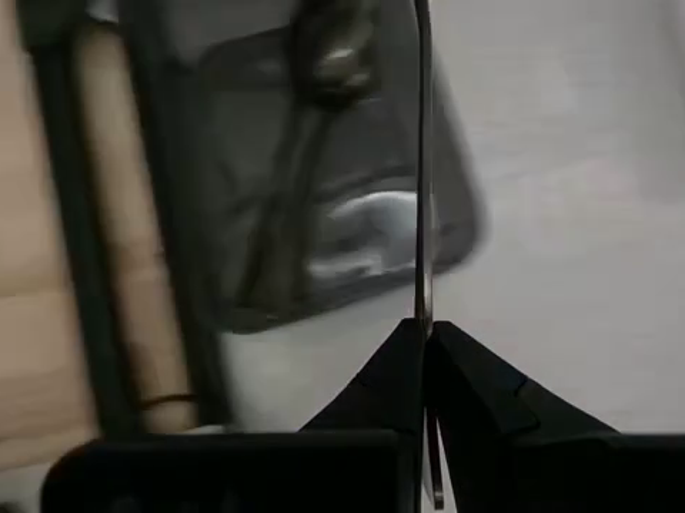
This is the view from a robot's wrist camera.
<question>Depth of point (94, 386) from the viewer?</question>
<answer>0.274 m.</answer>
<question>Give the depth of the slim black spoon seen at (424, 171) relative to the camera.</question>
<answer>0.298 m.</answer>
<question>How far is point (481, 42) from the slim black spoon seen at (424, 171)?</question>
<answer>0.104 m.</answer>
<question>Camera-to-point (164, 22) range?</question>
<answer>0.310 m.</answer>
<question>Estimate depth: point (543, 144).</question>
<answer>0.305 m.</answer>
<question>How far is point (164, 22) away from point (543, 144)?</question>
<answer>0.263 m.</answer>
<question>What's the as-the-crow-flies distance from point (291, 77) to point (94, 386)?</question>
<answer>0.222 m.</answer>
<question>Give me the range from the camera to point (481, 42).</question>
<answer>0.313 m.</answer>
